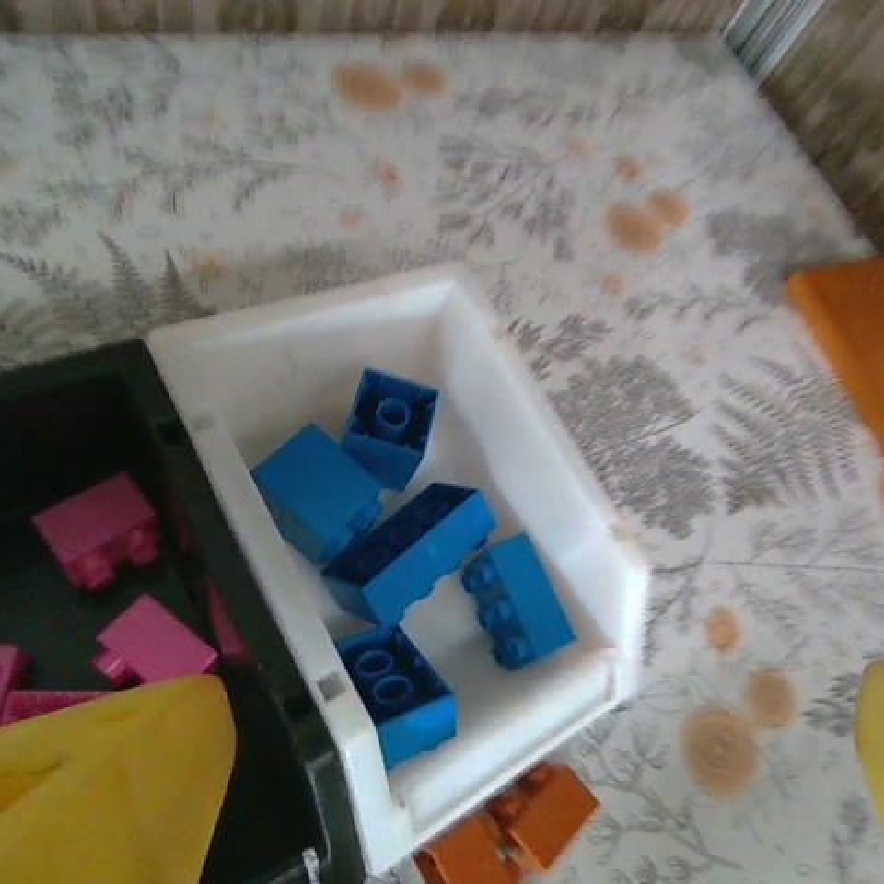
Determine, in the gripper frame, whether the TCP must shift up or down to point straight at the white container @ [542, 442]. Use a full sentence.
In the gripper's frame, pointing straight at the white container @ [542, 442] requires the gripper to move down.
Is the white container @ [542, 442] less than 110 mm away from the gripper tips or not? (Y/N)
N.
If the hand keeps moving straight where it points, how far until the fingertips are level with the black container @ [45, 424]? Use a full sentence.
The forward distance from the fingertips along the tool axis to the black container @ [45, 424] is 129 mm.
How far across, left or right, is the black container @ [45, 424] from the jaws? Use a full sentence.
Taken left-right from the claw, the black container @ [45, 424] is located 151 mm left.
